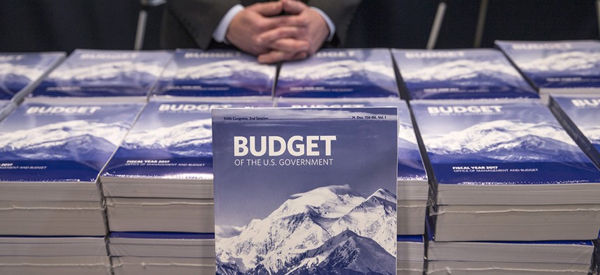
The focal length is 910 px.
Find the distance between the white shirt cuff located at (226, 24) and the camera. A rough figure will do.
That's 159 cm.
